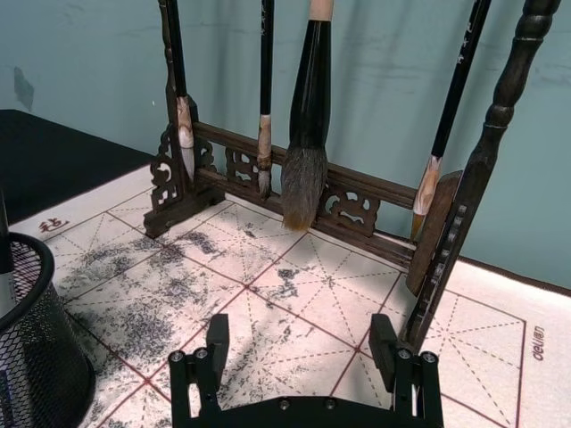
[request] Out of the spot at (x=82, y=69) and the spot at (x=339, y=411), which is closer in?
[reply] the spot at (x=339, y=411)
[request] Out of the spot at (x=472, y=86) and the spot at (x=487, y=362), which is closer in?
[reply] the spot at (x=487, y=362)
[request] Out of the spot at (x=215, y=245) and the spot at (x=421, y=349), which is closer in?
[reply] the spot at (x=421, y=349)
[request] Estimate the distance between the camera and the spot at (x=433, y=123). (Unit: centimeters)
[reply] 30.5 centimetres
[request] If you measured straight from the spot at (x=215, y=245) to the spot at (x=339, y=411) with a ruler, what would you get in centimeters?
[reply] 24.9 centimetres
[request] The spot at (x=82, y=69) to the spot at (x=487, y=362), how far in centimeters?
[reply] 60.2 centimetres
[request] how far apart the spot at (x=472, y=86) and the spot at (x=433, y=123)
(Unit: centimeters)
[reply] 4.1 centimetres
